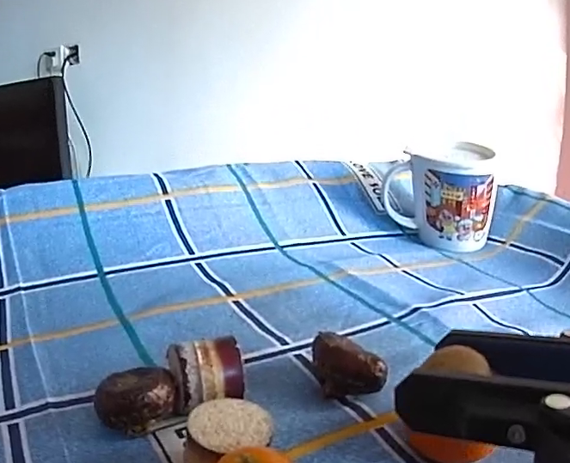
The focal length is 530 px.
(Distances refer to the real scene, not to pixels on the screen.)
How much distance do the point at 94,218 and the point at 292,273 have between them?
17.5 centimetres

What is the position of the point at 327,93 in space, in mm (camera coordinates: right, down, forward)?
(116, -358, 1319)

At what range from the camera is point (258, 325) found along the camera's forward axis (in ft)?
1.06

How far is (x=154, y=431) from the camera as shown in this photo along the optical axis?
0.701 ft

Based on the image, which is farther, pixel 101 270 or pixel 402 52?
pixel 402 52

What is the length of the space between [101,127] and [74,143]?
13.5 cm

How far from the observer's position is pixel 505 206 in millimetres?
551

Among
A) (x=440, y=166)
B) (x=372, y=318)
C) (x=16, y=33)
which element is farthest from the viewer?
(x=16, y=33)

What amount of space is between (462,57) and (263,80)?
1.733ft

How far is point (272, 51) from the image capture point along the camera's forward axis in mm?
1355

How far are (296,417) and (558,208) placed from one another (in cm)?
41.8

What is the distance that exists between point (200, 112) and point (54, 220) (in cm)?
113.9

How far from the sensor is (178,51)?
58.35 inches

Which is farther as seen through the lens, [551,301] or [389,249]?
[389,249]

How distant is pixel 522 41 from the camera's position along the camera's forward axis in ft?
3.48

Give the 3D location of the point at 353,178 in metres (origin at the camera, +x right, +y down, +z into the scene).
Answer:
(0.076, -0.060, 0.577)

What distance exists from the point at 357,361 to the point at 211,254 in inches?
8.57

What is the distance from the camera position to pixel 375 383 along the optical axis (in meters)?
0.24

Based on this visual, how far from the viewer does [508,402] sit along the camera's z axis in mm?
119

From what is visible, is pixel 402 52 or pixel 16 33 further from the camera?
pixel 16 33

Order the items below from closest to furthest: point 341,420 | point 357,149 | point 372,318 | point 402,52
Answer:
point 341,420
point 372,318
point 402,52
point 357,149

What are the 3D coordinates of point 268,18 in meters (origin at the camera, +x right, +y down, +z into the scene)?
(-0.025, -0.577, 1.333)

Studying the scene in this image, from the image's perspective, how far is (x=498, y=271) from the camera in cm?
45.9
